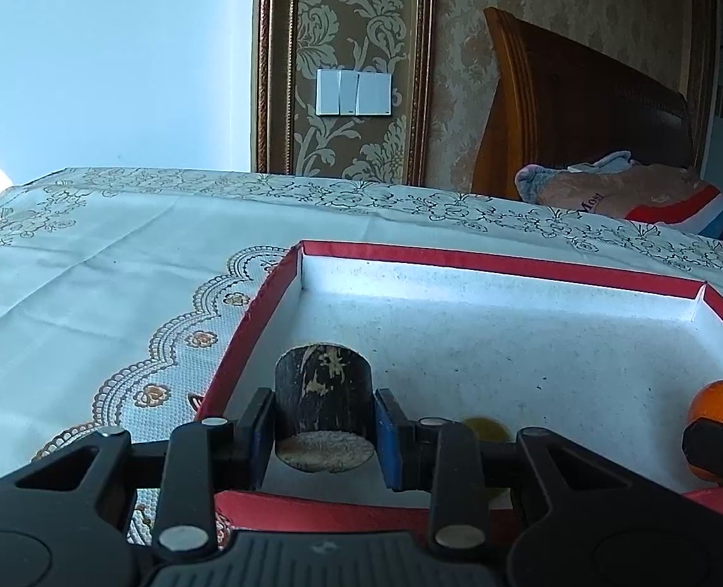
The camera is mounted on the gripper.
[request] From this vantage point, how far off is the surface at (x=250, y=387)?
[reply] 8 inches.
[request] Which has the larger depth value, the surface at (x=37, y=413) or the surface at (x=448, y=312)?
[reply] The surface at (x=448, y=312).
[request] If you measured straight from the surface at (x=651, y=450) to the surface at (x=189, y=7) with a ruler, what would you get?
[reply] 33 inches.
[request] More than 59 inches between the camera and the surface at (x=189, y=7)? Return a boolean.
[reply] False
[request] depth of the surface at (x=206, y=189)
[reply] 20 inches.
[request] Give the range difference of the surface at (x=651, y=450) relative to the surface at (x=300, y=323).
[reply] -3 inches.
